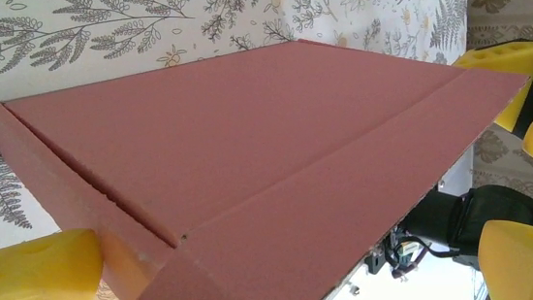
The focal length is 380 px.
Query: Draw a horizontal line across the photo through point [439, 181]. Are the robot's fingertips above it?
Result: no
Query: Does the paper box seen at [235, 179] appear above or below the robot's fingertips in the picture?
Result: above
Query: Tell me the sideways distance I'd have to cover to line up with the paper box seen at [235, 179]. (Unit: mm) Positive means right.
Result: -14
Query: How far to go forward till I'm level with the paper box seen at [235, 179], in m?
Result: 0.014
